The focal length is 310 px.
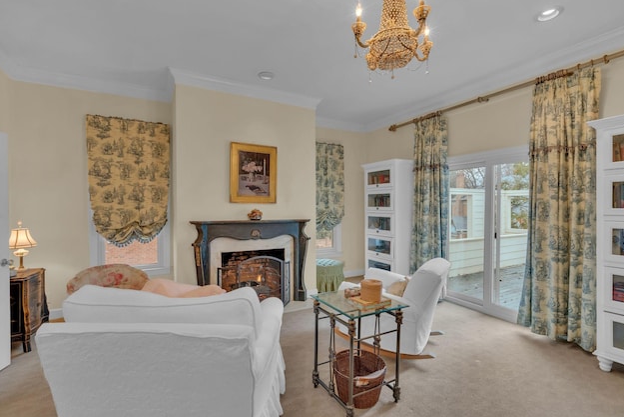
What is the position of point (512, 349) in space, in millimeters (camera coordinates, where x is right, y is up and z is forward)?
(1904, -1335, 2960)

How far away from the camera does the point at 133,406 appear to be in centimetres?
143

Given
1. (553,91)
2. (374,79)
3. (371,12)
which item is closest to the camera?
(371,12)

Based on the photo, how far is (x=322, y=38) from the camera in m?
2.90

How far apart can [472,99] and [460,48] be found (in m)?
1.12

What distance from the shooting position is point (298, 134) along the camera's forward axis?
14.6ft

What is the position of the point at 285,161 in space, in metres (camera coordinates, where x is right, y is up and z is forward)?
(-0.38, 0.65, 4.34)

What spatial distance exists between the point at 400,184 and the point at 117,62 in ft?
12.7

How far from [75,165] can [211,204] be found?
1650 millimetres

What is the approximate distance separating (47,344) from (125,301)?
32 centimetres

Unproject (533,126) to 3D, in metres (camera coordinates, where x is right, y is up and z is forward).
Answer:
(2.35, 0.87, 3.31)

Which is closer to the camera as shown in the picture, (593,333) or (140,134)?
(593,333)

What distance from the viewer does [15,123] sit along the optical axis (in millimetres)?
3416

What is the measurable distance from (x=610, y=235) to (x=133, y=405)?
11.6 feet

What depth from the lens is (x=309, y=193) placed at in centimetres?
453

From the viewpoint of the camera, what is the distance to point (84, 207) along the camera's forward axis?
12.4ft

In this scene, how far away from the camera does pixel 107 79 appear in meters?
3.76

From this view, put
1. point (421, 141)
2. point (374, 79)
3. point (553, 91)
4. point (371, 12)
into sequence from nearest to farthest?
point (371, 12) < point (553, 91) < point (374, 79) < point (421, 141)

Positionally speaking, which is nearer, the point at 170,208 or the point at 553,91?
the point at 553,91

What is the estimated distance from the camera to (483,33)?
2.82 metres

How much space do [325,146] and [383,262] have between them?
7.13 ft

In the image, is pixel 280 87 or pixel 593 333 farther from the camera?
pixel 280 87

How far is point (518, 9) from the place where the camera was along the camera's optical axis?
2484 millimetres
